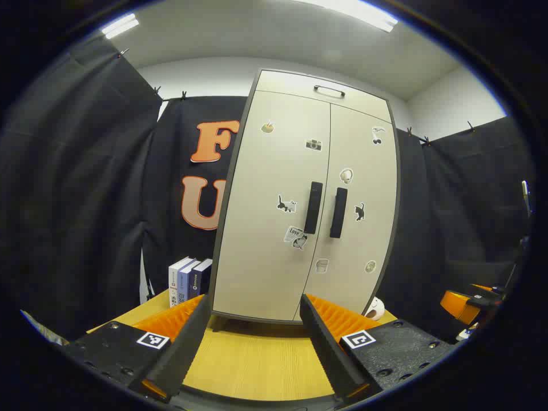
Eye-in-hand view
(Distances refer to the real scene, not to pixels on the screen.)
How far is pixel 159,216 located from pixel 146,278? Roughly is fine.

53 centimeters.

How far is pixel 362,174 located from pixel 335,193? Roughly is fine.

12 centimeters.

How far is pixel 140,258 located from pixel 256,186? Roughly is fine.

103 centimeters.

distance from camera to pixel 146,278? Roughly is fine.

94 centimeters.

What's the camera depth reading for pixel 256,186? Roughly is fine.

49 centimeters.

